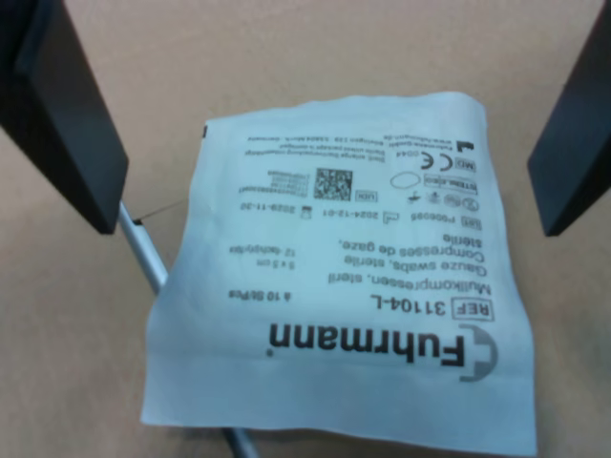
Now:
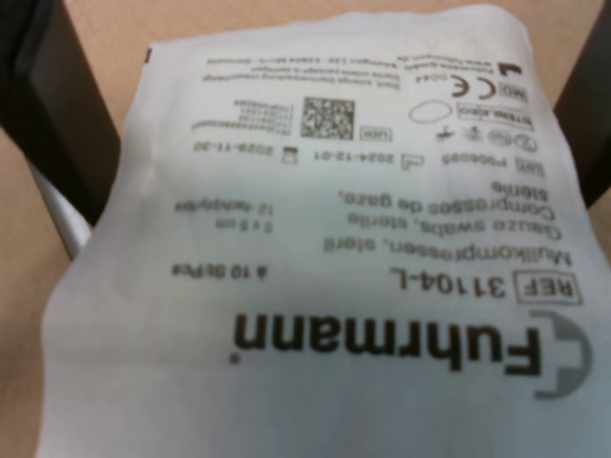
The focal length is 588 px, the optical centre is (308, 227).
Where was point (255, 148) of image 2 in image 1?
[282, 207]
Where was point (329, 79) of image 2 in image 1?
[335, 154]
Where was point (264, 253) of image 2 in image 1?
[289, 283]
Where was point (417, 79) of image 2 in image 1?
[397, 154]
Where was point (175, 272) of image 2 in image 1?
[230, 295]
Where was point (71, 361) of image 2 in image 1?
[165, 352]
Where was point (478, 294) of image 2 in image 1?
[428, 312]
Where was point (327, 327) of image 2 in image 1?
[329, 334]
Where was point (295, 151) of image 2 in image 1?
[310, 209]
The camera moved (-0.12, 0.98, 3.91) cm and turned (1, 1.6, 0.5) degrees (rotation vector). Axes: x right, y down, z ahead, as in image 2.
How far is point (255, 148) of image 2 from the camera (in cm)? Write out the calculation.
Same point in image 1: (282, 207)
Lens distortion: small
Without the rotation = (282, 207) rotated by (-1, -1.6, -0.5) degrees = (265, 218)
Shift in y = 218 − 148 = 70 px
Pixels from centre = 218 − 227 = -9 px
Depth = (focal length × move down − pixels from centre × move ahead) / shift = (588 × 0.98 − (-9) × 3.91) / 70 = (576.24 − (-35.19)) / 70 = 611.43 / 70 = 8.7 cm
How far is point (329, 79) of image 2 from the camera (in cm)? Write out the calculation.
Same point in image 1: (335, 154)
Lens distortion: small
Without the rotation = (335, 154) rotated by (-1, -1.6, -0.5) degrees = (318, 164)
Shift in y = 164 − 79 = 85 px
Pixels from centre = 164 − 227 = -63 px
Depth = (focal length × move down − pixels from centre × move ahead) / shift = (588 × 0.98 − (-63) × 3.91) / 85 = (576.24 − (-246.33)) / 85 = 822.57 / 85 = 9.7 cm
